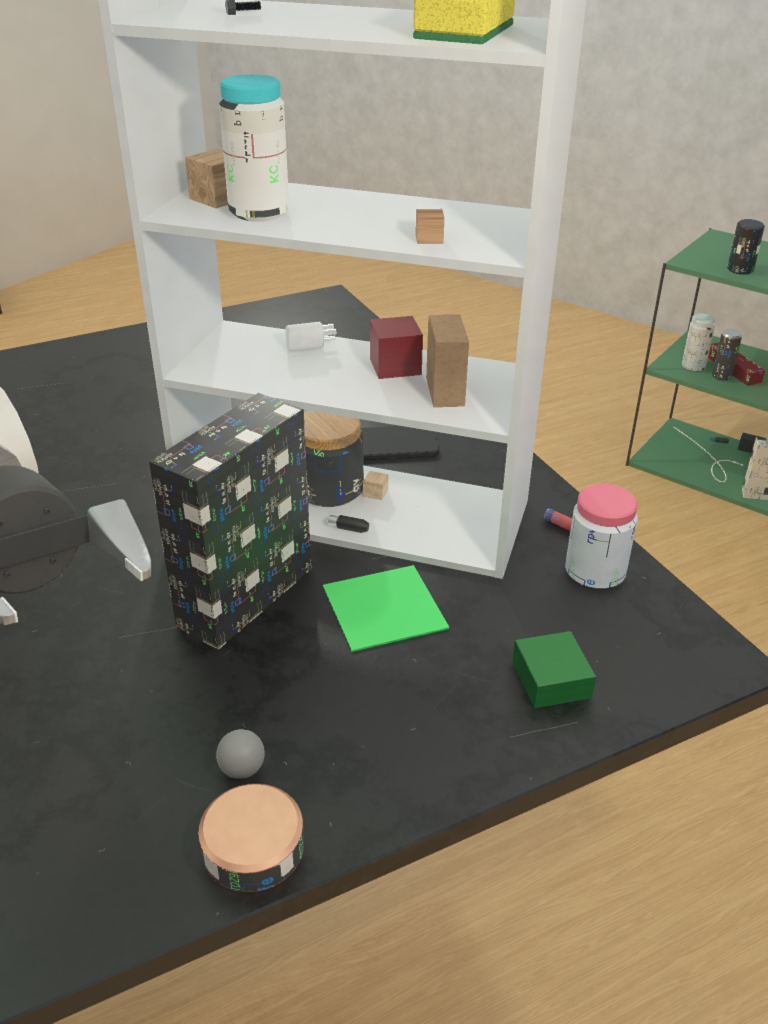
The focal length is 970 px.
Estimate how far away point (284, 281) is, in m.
3.93
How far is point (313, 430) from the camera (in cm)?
114.9
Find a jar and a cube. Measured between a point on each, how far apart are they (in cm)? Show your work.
Jar: pixel (254, 147), depth: about 92.5 cm
Cube: pixel (396, 347), depth: about 106.3 cm
Gap across the image: about 21.7 cm
Depth gap = 106.3 - 92.5 = 13.8 cm
Straight-line distance = sqrt(gap across the image^2 + depth gap^2) = sqrt(21.7^2 + 13.8^2) = 25.7 cm
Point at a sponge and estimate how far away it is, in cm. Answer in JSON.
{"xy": [462, 19], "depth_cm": 79.8}
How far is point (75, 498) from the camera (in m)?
1.22
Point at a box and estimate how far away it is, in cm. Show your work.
Location: (447, 360)
Edge pixels: (445, 406), (449, 315)
Apparent size = sqrt((449 - 445)^2 + (406 - 315)^2) = 91 px
Actual size: about 9.7 cm
Depth = focal length * actual size / apparent size = 970 * 9.7 / 91 = 103.4 cm
